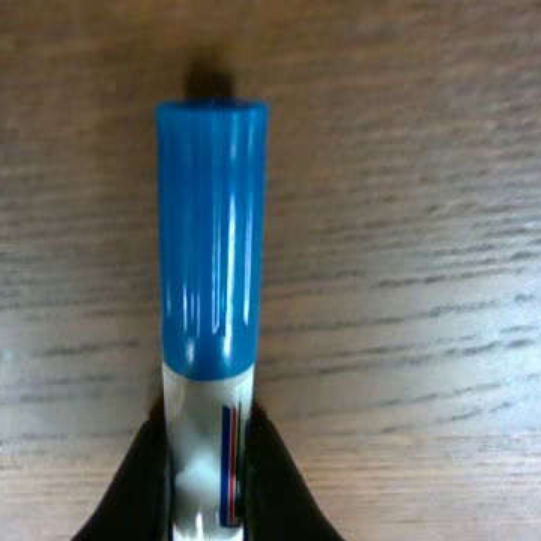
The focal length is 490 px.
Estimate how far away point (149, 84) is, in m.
0.068
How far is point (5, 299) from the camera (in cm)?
8.4
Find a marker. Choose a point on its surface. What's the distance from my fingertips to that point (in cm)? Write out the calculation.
Where the fingertips would meet: pixel (208, 444), depth ≈ 9.5 cm
Marker: pixel (209, 128), depth ≈ 6.1 cm
Forward = object depth − fingertip depth = 6.1 − 9.5 = -3.4 cm
Right of the fingertips ≈ 0.1 cm
Down from the fingertips ≈ -5.2 cm
Distance = √(forward² + right² + down²) = √((-3.4)² + 0.1² + (-5.2)²) = 6.2 cm
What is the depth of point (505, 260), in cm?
7.9
